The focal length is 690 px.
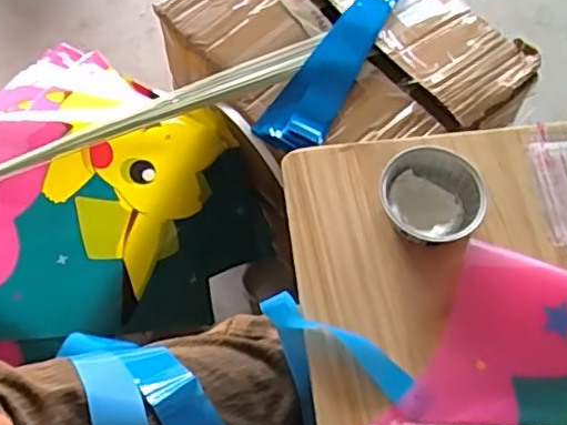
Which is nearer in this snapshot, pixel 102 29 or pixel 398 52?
pixel 398 52

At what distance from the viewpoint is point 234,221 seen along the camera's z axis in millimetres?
987

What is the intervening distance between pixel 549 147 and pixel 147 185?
0.490m

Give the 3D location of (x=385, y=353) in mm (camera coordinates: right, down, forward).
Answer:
(78, 108, 533)

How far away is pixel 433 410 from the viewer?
20.32 inches

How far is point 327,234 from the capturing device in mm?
575

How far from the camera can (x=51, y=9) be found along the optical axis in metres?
1.372

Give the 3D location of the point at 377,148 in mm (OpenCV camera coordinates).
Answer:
(84, -58, 613)

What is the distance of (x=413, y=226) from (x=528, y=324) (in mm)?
114

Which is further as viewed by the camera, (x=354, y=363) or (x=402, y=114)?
(x=402, y=114)

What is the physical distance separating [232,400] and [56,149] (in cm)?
38.3

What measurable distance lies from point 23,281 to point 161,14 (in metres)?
0.395

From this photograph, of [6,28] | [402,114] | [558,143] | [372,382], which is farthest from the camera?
[6,28]

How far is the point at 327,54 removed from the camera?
0.874 m

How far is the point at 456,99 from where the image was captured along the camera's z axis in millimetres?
855

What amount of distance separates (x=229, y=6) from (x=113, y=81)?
0.199 meters

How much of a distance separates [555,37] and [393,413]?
1109 mm

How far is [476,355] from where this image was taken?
1.743 ft

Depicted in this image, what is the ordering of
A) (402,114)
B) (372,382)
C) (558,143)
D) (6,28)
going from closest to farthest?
(372,382)
(558,143)
(402,114)
(6,28)

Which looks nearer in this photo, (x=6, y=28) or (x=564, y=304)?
(x=564, y=304)

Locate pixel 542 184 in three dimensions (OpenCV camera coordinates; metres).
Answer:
(0.225, -0.024, 0.602)

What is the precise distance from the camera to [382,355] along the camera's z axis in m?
0.531

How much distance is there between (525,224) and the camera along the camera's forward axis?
1.965 feet
